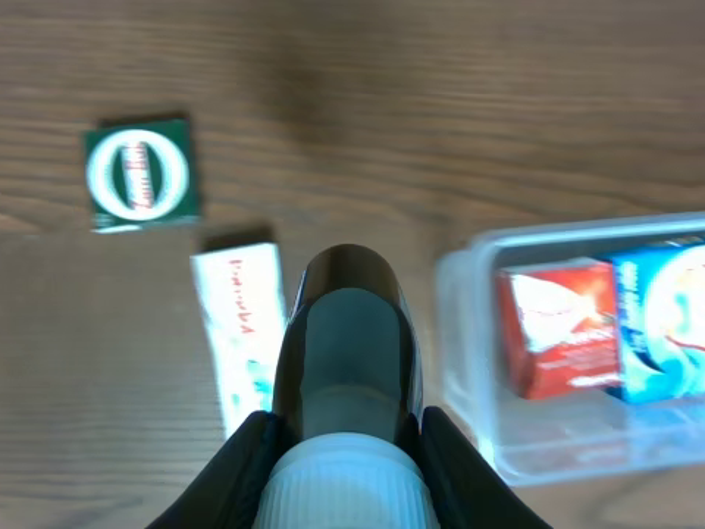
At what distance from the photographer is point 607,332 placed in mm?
317

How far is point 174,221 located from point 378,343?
22.7 centimetres

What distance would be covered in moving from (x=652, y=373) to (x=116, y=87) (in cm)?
40.8

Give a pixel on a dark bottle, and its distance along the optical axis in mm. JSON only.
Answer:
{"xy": [345, 331], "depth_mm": 106}

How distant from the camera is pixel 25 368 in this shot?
0.990 feet

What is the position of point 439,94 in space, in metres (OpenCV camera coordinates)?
(0.062, -0.121, 0.342)

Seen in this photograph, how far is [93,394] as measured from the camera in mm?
308

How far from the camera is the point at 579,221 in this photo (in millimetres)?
358

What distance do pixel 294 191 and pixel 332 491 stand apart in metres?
0.27

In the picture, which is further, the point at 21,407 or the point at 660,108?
the point at 660,108

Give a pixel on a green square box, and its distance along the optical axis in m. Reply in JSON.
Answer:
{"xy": [140, 172], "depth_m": 0.288}

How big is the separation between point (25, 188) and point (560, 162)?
37.1 cm

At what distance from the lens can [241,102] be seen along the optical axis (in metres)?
0.32

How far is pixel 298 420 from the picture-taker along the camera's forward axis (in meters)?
0.09

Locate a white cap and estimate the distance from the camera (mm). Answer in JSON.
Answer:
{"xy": [342, 478], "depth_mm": 70}

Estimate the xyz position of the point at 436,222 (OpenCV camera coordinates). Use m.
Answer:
(0.059, -0.030, 0.341)

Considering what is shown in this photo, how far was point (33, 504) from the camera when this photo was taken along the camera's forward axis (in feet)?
0.99

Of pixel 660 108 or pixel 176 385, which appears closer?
pixel 176 385

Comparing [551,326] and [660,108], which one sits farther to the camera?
[660,108]

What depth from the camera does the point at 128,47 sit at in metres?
0.31
